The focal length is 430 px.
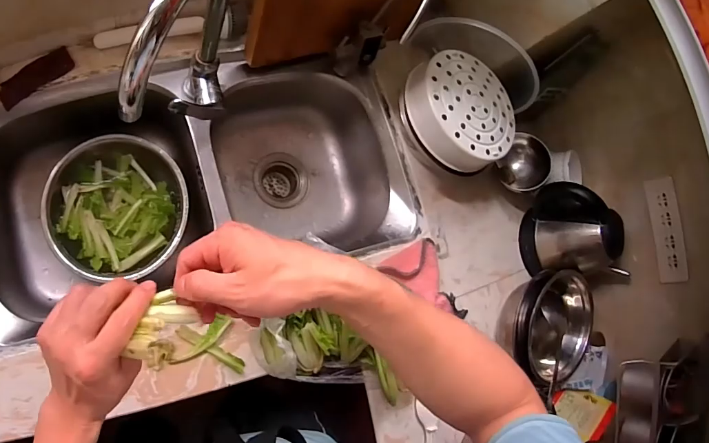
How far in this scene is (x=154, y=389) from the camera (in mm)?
503

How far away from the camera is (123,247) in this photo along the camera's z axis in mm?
626

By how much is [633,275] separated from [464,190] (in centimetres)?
38.0

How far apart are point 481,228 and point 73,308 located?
2.213 ft

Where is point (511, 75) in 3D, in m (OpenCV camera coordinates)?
(0.286, -0.254, 0.680)

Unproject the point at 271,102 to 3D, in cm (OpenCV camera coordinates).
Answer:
(-15.2, -23.3, 79.5)

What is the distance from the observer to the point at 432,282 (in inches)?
27.03

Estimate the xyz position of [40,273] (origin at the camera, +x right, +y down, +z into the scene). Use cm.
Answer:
(-56.3, 8.4, 61.1)

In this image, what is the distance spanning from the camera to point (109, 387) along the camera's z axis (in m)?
0.258

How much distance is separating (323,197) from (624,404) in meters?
0.731

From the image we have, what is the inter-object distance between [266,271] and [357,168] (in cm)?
55.2

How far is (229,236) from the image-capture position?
0.287 m

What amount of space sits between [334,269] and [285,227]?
20.93 inches

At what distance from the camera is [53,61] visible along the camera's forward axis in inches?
19.87

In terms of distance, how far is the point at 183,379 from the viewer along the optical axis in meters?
0.520

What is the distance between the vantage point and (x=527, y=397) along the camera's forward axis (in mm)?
354

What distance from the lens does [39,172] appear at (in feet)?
2.094
